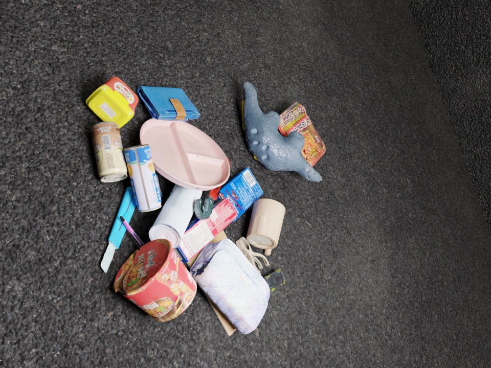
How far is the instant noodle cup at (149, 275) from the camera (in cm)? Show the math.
Opposite edges: (129, 256), (193, 300)
Actual size across the view: about 15.1 cm
Size in the image = sqrt((193 - 129)^2 + (300 - 256)^2) = 78 px
Focal length: about 470 px
Distance = focal length * actual size / size in the image = 470 * 15.1 / 78 = 91.0 cm
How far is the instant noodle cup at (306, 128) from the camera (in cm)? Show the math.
Opposite edges: (284, 111), (324, 154)
Actual size across the view: about 18.0 cm
Size in the image = sqrt((324 - 284)^2 + (154 - 111)^2) = 59 px
Distance = focal length * actual size / size in the image = 470 * 18.0 / 59 = 143.4 cm
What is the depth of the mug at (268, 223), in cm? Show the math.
Opposite edges: (277, 201), (265, 255)
Actual size across the view: about 14.3 cm
Size in the image = sqrt((277 - 265)^2 + (255 - 201)^2) = 55 px
Distance = focal length * actual size / size in the image = 470 * 14.3 / 55 = 122.2 cm
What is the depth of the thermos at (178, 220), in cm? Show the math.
Opposite edges: (199, 189), (172, 247)
Actual size across the view: about 13.9 cm
Size in the image = sqrt((199 - 172)^2 + (247 - 189)^2) = 64 px
Distance = focal length * actual size / size in the image = 470 * 13.9 / 64 = 102.1 cm
